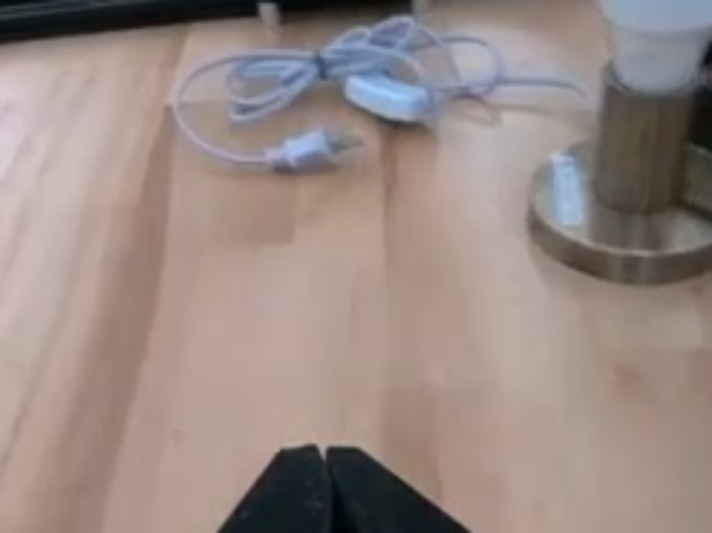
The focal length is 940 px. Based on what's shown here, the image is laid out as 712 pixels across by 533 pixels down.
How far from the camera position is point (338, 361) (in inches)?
16.37

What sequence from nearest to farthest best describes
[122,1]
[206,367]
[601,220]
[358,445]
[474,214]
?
[358,445] → [206,367] → [601,220] → [474,214] → [122,1]

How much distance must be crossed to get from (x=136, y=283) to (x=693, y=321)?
0.856ft

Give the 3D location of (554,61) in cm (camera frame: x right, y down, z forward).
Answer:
(11.9, -12.4, 60.1)

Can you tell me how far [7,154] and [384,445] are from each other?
340mm

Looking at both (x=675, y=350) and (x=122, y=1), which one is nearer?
(x=675, y=350)

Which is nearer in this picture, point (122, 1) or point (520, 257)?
point (520, 257)

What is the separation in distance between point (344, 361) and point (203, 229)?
0.130 m

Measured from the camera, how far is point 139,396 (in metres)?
0.407

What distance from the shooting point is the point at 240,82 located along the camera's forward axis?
1.986 ft

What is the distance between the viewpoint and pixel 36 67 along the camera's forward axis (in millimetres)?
669

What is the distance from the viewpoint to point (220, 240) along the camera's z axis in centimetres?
49.1

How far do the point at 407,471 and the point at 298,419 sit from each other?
53mm

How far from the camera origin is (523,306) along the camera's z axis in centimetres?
43.4

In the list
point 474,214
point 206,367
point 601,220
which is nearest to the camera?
point 206,367

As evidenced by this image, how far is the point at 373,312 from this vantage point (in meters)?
0.438

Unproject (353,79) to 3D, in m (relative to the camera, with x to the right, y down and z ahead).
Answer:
(-0.004, -0.111, 0.572)

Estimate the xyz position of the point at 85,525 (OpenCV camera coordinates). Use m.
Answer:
(-0.108, 0.103, 0.354)

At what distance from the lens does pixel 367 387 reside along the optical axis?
1.320 ft

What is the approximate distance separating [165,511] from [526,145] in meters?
0.291

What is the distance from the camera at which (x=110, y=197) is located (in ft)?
1.738

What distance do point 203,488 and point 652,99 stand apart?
0.825 ft

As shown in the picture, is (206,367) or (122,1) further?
(122,1)
